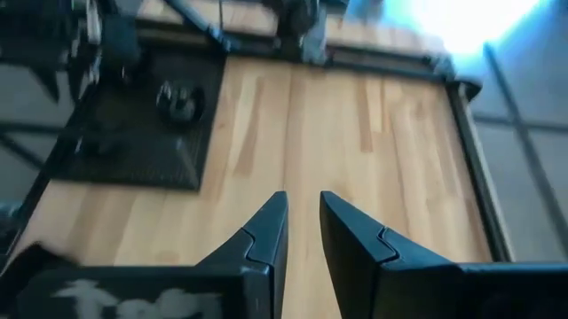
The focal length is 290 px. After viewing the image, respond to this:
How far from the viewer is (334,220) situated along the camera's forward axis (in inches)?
3.53

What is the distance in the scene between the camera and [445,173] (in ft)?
1.776

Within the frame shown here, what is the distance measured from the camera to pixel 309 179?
507 mm

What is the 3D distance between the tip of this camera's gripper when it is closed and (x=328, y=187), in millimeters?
401

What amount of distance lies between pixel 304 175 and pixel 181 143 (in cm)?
23.2

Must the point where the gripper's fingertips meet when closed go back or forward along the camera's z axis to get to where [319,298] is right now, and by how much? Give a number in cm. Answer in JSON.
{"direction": "forward", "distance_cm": 30.7}

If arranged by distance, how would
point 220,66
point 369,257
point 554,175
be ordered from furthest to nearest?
point 554,175 → point 220,66 → point 369,257

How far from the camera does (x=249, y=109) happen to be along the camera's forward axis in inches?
22.39

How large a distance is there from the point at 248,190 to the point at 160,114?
22.3 centimetres

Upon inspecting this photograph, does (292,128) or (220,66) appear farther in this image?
(220,66)

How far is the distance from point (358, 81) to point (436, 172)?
0.250 meters

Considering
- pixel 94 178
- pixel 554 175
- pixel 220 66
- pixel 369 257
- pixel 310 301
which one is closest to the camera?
pixel 369 257

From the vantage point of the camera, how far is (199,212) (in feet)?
1.506

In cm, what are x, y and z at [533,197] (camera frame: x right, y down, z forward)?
(134.8, 21.0, 153.8)

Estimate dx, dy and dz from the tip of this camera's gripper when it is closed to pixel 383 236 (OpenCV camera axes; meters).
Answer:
(0.015, 0.001, -0.037)

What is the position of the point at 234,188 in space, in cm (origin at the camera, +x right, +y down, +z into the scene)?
(-8.0, 5.0, 48.5)

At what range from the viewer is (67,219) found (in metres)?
0.433

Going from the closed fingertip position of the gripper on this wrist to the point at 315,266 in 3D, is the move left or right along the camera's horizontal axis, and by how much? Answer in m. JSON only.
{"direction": "right", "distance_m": 0.039}

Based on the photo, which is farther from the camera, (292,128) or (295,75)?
(295,75)

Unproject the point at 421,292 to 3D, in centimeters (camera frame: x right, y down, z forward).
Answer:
(2.3, 2.3, 4.8)

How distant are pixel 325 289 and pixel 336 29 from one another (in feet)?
1.935

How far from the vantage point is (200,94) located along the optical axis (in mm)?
536

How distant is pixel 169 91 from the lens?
20.52 inches

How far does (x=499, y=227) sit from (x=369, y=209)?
0.218 m

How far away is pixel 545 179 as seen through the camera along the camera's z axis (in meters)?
1.602

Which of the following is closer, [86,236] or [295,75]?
[86,236]

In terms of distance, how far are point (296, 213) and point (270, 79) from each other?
29.5 centimetres
